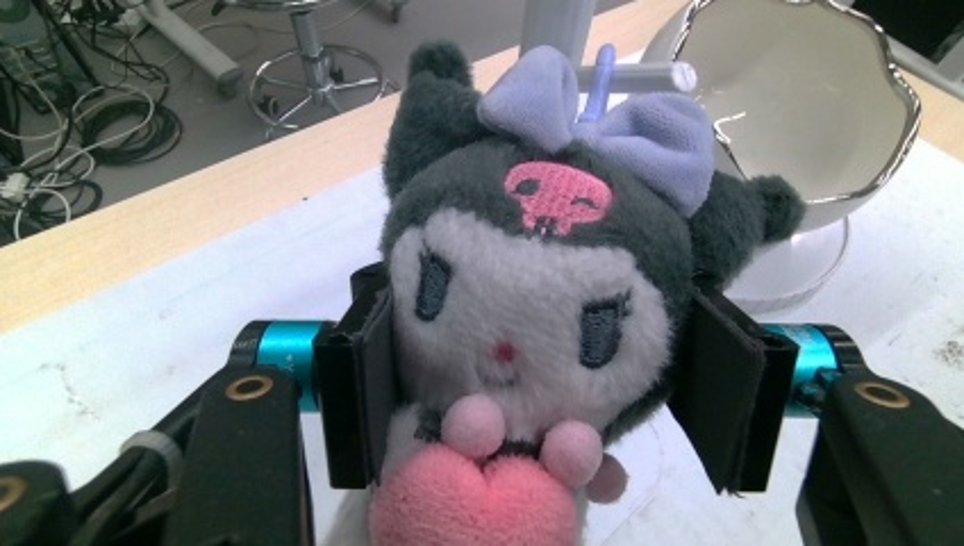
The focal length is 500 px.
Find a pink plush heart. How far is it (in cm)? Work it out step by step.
Position in the image: (446, 503)
Endpoints: (376, 494), (571, 494)
Span in pixels = 571 − 376 = 195 px
Real span ≈ 2.9 cm
Distance from the camera = focal length × real span / span in pixels = 500 × 2.9 / 195 = 7.4 cm
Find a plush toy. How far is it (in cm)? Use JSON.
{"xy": [560, 221], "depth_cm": 7.7}
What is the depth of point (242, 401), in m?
0.063
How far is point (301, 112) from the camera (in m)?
1.175
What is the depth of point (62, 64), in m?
1.206
